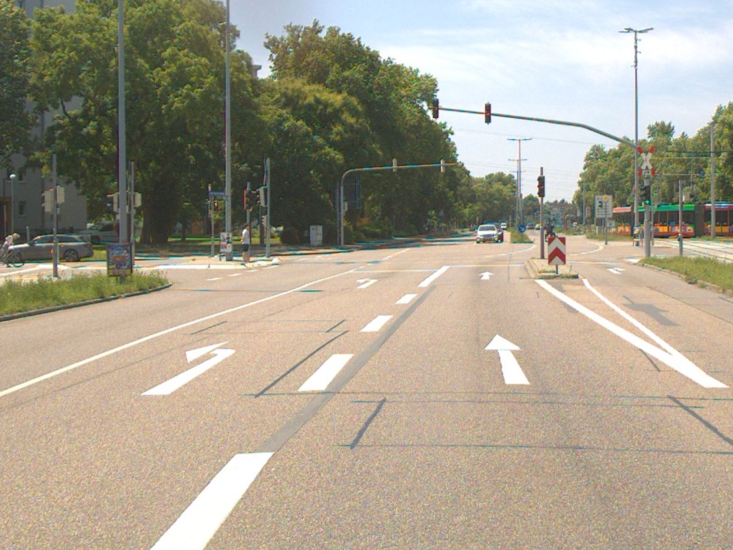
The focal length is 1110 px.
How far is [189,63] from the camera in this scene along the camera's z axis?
2801 inches

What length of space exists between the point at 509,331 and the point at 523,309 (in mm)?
4039

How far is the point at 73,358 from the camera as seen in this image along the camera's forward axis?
14.5m

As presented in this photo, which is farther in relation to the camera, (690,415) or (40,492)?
(690,415)

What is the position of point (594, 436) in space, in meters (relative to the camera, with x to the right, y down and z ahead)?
(1.68, 1.13, 8.11)

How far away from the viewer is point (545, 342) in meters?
14.7

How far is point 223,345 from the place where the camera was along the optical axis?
15344 millimetres

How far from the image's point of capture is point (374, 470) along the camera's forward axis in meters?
7.20

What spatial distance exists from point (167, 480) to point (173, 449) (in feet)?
3.62

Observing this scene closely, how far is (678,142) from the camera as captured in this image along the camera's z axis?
47222mm

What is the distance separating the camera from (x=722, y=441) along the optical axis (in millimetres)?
7909

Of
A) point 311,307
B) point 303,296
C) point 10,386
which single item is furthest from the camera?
point 303,296

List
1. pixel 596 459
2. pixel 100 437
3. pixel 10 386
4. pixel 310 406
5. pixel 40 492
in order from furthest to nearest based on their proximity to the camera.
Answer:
pixel 10 386 → pixel 310 406 → pixel 100 437 → pixel 596 459 → pixel 40 492

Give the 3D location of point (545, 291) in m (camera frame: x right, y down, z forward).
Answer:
(4.15, 0.38, 25.71)

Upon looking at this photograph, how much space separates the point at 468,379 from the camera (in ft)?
36.8

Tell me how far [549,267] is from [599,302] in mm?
13987

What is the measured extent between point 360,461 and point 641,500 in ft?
6.32

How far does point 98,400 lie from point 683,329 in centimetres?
947

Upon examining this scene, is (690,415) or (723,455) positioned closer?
(723,455)

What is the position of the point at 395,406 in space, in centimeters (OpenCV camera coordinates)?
(26, 108, 971)

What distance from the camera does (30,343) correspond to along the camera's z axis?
1681 cm

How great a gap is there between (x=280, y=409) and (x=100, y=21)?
65.7 m

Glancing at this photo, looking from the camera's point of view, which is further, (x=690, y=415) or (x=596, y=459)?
(x=690, y=415)
